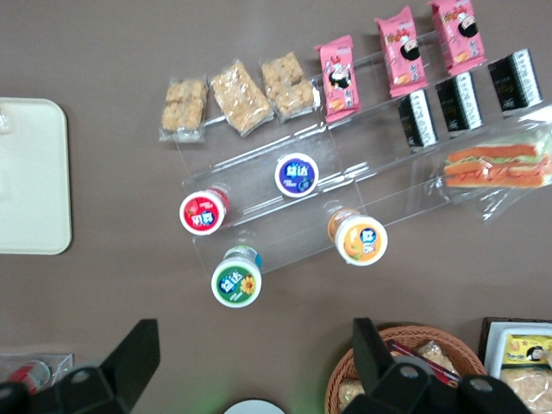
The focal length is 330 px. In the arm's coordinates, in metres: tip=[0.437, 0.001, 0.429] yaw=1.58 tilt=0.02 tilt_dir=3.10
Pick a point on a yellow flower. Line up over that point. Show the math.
Yellow flower: at (247, 284)
Where the gripper would land: (275, 212)
Gap right in the image ≈ -0.027 m
Gap up in the image ≈ -0.053 m
Image right, in the arm's axes = (cos(yaw), sin(yaw)) = (cos(1.58), sin(1.58)) = (-0.009, 1.000)
Image up, in the arm's axes = (-sin(yaw), cos(yaw)) = (-1.000, -0.009)
Move = gap right × image right + gap up × image up = -0.027 × (-0.009, 1.000) + (-0.053) × (-1.000, -0.009) = (0.053, -0.027) m
Target = tip + move = (0.437, 0.001) + (0.053, -0.027) = (0.490, -0.026) m
Distance to move = √(0.053² + (-0.027)²) = 0.059 m
Lined up before the move (within 0.02 m)? 0.059 ≥ 0.02, so no
